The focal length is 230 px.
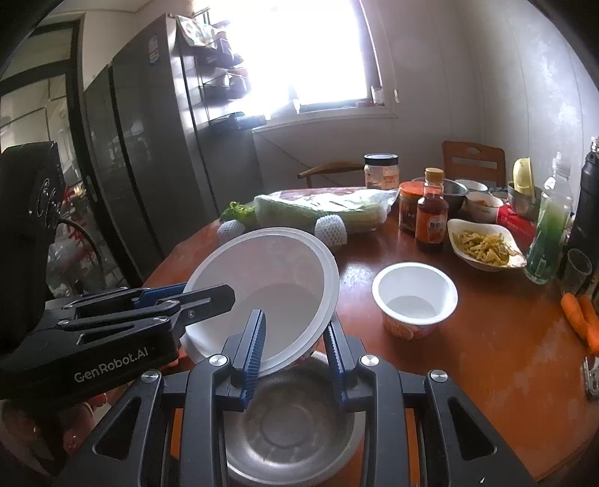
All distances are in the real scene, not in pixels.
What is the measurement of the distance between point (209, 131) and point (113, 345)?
1.140 meters

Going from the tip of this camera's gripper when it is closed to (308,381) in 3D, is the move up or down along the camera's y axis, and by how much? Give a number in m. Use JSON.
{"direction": "down", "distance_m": 0.094}

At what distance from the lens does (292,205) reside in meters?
0.480

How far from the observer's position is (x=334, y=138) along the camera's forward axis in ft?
4.186

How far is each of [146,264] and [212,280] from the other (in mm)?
1588

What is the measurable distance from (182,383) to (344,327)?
9.79 inches

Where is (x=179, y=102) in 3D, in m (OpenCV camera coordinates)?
(-0.493, -0.653, 0.729)

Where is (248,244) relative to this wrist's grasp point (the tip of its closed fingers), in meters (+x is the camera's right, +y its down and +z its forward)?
(-0.037, -0.046, 0.042)

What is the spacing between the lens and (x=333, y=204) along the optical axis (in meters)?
0.471

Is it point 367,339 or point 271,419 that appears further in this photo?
point 367,339

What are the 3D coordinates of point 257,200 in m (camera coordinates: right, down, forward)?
(-0.089, -0.130, 0.520)

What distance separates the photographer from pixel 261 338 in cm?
10.6

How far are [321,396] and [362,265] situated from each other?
0.808 ft

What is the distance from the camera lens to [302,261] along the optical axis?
0.531 ft

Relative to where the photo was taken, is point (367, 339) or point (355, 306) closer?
point (367, 339)

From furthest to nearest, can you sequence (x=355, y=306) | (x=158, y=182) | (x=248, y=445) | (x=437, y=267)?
(x=158, y=182), (x=437, y=267), (x=355, y=306), (x=248, y=445)

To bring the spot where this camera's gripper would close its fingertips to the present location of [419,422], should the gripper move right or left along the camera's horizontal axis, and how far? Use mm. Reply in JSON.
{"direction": "right", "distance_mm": 44}

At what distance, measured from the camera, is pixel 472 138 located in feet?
3.245

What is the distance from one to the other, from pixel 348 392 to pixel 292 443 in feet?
0.551

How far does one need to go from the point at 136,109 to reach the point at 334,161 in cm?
119.1

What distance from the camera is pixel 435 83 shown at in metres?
0.885

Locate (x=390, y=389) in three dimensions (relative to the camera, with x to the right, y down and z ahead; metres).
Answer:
(0.031, 0.044, 0.063)

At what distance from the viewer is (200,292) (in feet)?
0.423

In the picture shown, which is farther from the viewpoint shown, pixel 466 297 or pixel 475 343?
pixel 466 297

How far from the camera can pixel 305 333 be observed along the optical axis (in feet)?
0.349

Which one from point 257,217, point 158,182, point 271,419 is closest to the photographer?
point 271,419

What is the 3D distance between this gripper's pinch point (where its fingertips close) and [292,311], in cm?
3.2
